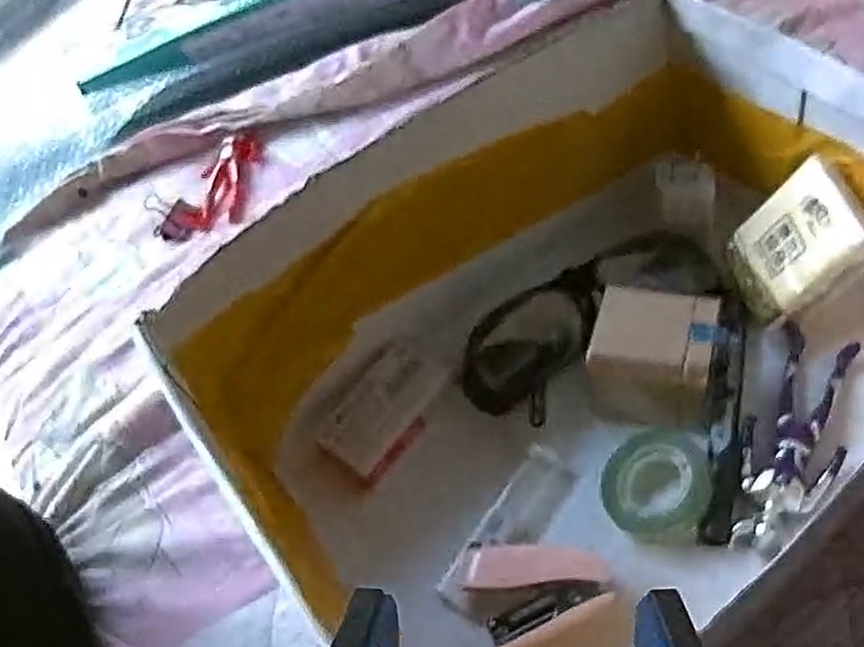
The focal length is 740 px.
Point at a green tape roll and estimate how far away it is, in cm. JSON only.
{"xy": [655, 482], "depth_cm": 31.9}
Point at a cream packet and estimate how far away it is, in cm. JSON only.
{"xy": [809, 249], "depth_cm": 31.6}
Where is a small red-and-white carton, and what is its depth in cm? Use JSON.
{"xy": [374, 403], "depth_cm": 35.8}
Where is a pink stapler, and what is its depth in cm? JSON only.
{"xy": [542, 607], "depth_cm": 28.3}
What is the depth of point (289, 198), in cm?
28.2
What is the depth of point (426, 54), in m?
0.507
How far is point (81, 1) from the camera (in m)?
2.760
